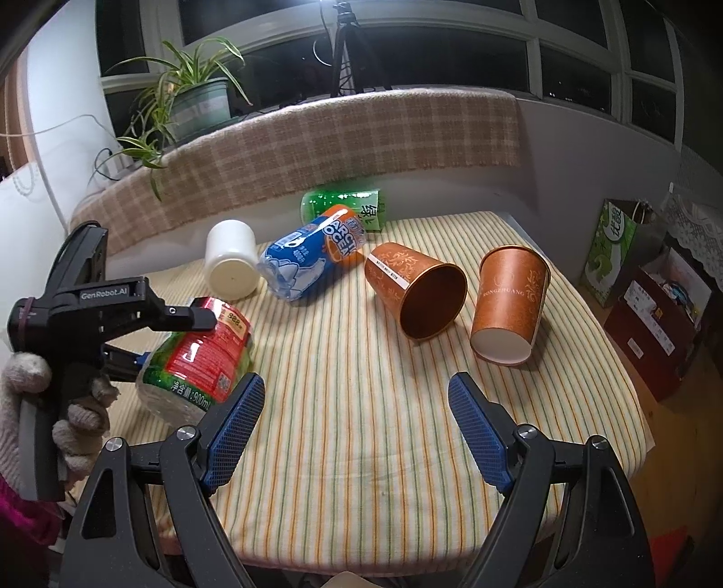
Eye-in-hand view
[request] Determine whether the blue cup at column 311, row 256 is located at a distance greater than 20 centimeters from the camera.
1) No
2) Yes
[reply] 2) Yes
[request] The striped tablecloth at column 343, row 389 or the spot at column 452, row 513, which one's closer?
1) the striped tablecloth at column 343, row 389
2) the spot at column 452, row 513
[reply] 2) the spot at column 452, row 513
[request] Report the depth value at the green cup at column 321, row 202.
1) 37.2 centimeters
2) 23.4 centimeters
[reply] 1) 37.2 centimeters
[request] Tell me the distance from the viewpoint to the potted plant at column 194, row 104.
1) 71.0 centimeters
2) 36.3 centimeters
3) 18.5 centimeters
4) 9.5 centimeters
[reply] 2) 36.3 centimeters
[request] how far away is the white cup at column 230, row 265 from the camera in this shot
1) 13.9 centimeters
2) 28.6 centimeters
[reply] 2) 28.6 centimeters
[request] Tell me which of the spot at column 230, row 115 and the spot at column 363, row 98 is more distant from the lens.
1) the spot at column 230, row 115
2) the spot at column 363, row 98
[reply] 1) the spot at column 230, row 115
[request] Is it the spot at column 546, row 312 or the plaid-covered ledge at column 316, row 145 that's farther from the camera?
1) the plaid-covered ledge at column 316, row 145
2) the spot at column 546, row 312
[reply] 1) the plaid-covered ledge at column 316, row 145
